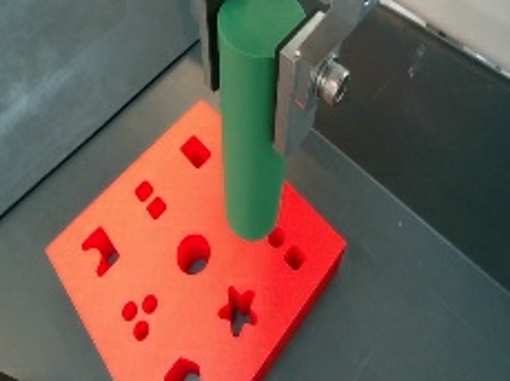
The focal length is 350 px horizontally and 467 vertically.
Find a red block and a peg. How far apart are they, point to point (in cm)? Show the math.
Red block: at (118, 222), depth ≈ 38.0 cm
Peg: at (256, 111), depth ≈ 13.1 cm
Difference across the image ≈ 15.0 cm
Depth difference = 38.0 - 13.1 = 24.9 cm
Total distance = √(difference across the image² + depth difference²) = √(15.0² + 24.9²) = 29.1 cm
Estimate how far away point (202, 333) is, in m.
0.323
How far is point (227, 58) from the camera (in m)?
0.123
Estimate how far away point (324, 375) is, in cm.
34.7
